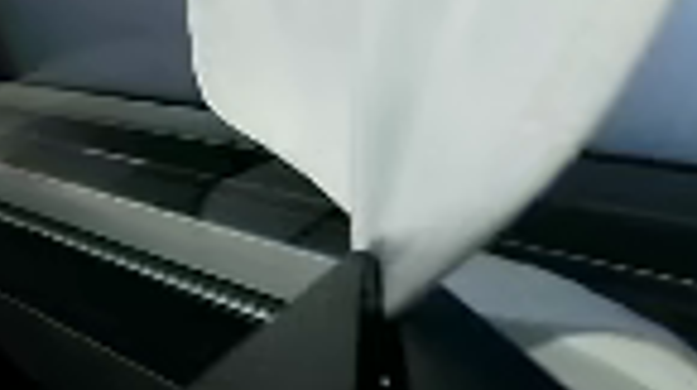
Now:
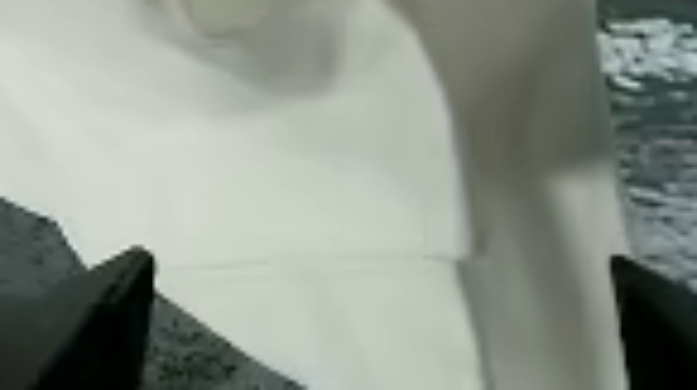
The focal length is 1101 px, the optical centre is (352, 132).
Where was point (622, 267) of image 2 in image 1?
on the gripper
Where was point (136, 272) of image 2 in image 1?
on the gripper
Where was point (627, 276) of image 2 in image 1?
on the gripper
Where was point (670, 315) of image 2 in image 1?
on the gripper
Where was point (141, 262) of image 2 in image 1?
on the gripper
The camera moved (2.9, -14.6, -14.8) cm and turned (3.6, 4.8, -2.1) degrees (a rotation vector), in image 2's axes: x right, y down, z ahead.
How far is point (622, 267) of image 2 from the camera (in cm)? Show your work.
Match in image 1: it moves with the camera, so can't triangulate
Depth ~ 16.2 cm
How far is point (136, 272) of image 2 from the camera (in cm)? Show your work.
Match in image 1: it moves with the camera, so can't triangulate
Depth ~ 15.7 cm
